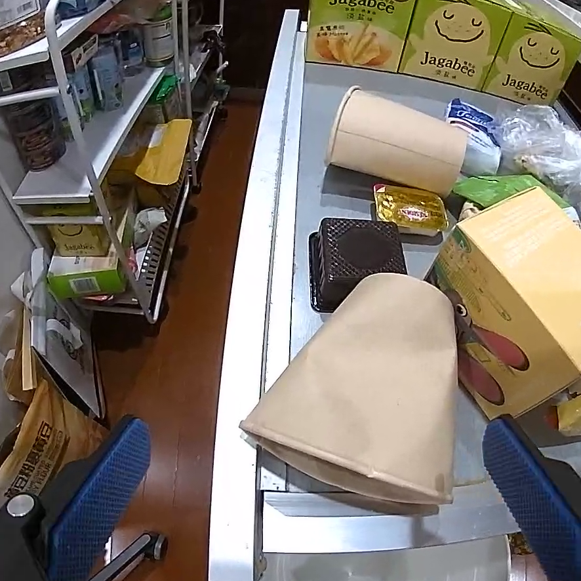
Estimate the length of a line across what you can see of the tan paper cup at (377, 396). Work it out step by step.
Actual span ≈ 9.5 cm
Edge pixels: (333, 484), (433, 285)
Apparent span = sqrt((433 - 333)^2 + (484 - 285)^2) = 223 px
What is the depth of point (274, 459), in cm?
17.6
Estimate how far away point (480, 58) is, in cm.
34.8
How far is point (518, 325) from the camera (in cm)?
15.2
